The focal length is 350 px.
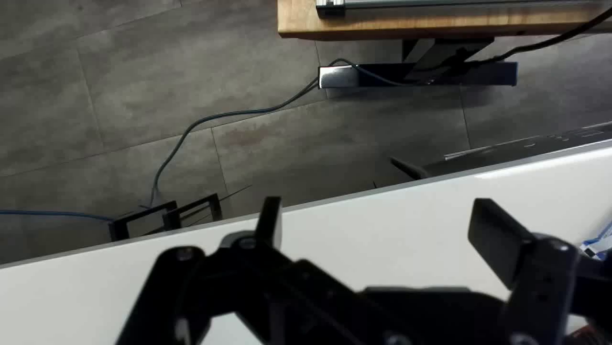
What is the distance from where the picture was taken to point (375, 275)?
0.45 metres

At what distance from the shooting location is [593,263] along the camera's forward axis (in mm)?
114

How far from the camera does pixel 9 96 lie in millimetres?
1477

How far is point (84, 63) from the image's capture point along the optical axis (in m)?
1.41

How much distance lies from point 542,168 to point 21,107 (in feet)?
6.04

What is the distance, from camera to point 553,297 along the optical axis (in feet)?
0.28

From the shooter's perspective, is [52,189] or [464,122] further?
[52,189]

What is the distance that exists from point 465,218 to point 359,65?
0.85 metres

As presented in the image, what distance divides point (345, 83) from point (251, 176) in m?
0.49

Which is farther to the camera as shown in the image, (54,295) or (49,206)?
(49,206)

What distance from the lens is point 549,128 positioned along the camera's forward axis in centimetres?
117.8

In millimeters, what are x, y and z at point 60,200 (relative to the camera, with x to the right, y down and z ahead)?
(-1057, 110, 1497)

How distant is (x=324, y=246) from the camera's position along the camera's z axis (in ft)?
1.50

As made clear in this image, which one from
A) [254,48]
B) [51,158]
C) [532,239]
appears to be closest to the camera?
[532,239]

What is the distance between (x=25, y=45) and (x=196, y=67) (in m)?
0.75

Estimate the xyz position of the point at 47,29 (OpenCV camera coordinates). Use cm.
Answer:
(-105.3, -58.1, 141.7)

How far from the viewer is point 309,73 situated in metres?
1.28

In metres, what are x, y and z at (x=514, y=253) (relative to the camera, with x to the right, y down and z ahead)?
(0.074, 0.028, 0.126)

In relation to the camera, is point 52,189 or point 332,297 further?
point 52,189

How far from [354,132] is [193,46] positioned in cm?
69.2

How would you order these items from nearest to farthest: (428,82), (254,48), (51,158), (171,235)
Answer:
(171,235) < (428,82) < (254,48) < (51,158)

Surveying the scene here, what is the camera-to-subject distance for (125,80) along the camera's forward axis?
1.39 m

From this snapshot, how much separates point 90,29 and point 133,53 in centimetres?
20.4
